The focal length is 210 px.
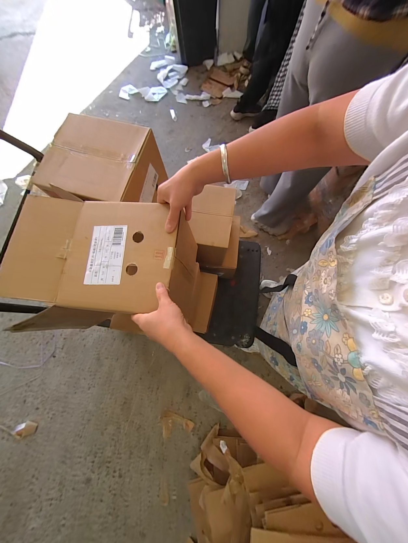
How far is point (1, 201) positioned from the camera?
4.779 ft

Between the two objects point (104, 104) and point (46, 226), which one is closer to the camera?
point (46, 226)

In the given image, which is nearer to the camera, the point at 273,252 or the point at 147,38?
the point at 273,252

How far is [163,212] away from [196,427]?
3.868 feet

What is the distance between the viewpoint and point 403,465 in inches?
6.07

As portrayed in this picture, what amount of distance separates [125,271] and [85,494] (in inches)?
53.48

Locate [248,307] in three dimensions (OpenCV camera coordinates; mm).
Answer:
(243, 200, 1134)

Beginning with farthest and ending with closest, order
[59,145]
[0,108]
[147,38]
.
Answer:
[147,38] > [0,108] > [59,145]

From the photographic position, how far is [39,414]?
112.5 cm

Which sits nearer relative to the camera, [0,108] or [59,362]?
[59,362]

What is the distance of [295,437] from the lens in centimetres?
22.8

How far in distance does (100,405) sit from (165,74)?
2.43 m

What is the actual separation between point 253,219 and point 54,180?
106.5 centimetres

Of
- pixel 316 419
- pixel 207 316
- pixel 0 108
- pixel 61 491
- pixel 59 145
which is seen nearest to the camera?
pixel 316 419

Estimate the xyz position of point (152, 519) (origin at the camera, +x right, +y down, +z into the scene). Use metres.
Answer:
(-0.250, 1.215, 1.005)

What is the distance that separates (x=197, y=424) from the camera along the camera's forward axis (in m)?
1.11

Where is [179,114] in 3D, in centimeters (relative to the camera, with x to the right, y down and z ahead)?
(-19.5, -123.5, 161.3)

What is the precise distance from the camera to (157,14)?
1843 millimetres

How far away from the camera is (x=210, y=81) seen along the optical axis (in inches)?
65.63

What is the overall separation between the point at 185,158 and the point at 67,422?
1826 millimetres

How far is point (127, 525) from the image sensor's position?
3.271 ft

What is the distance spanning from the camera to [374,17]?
1.620 ft

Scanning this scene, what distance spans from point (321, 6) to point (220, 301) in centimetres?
104.4
